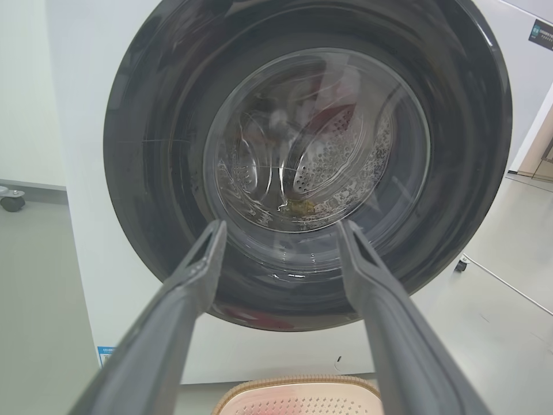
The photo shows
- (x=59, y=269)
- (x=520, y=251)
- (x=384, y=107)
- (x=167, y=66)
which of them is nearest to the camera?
(x=167, y=66)

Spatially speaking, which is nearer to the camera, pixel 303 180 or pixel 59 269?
pixel 303 180

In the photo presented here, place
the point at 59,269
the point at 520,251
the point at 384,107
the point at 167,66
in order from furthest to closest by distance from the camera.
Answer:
the point at 520,251, the point at 59,269, the point at 384,107, the point at 167,66

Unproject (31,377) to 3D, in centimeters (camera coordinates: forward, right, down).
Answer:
(49.6, -46.6, 32.4)

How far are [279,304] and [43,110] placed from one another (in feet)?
3.273

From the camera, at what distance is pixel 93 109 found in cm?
27.5

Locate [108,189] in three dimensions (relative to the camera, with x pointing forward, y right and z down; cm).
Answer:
(29.0, -17.4, -1.9)

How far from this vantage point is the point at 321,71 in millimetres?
307

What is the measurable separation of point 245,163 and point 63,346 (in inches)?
22.70

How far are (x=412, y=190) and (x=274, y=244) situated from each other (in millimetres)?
211

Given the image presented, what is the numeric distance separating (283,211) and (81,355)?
53.3cm

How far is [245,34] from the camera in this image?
0.825 feet

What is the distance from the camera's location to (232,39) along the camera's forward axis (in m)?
0.251

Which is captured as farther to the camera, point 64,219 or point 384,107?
point 64,219

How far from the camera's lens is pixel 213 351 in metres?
0.486

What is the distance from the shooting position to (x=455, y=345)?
2.501 ft

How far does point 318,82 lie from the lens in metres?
0.320

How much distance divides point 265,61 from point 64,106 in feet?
0.652

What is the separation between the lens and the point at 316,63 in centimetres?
29.5

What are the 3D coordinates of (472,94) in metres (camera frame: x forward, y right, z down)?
(0.308, 0.220, -0.127)

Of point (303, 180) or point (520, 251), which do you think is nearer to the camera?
point (303, 180)

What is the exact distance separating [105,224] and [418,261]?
43.6 cm

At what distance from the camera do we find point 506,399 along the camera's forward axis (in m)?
0.634
